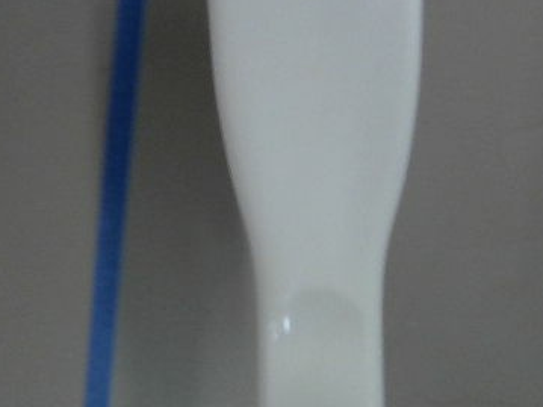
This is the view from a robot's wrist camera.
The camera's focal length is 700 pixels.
Is it pixel (x=273, y=223) or pixel (x=109, y=206) that's closer to the camera?
Pixel (x=273, y=223).
how far is pixel (x=269, y=82) from pixel (x=480, y=379) in real life
No need to be exact. Spell it out.
Nine inches.
Checking: how far is pixel (x=186, y=197) from pixel (x=273, y=223)? No need to be exact. Spell it out.
Six inches.
Measure pixel (x=335, y=332) to pixel (x=109, y=206), straight line. No need to be exact. Spell it out.
Seven inches.
Would pixel (x=335, y=332) be more than 2 inches from the camera in this shot?
Yes.
